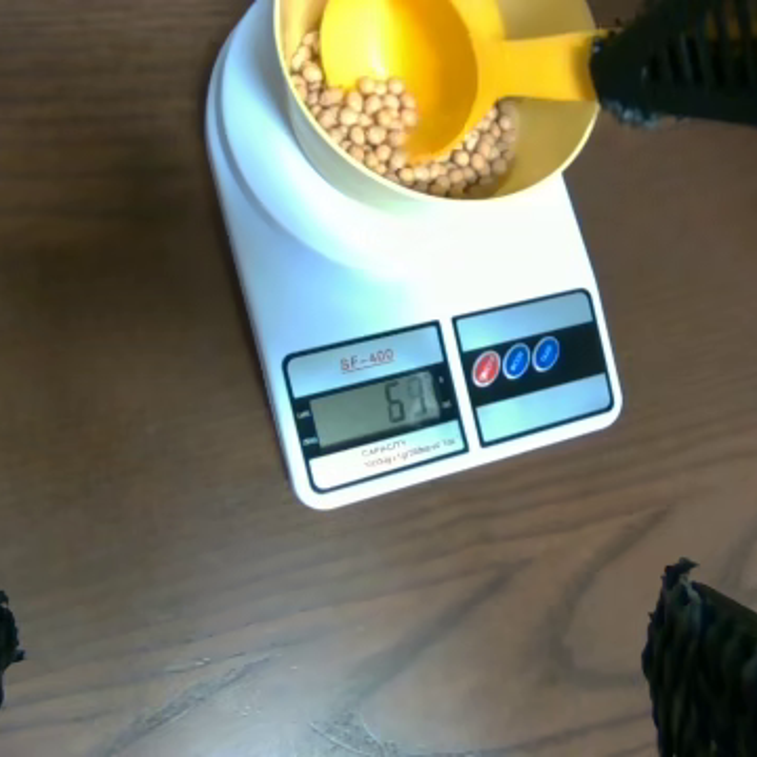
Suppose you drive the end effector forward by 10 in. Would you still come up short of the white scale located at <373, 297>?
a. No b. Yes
a.

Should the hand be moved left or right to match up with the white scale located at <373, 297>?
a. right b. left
a.

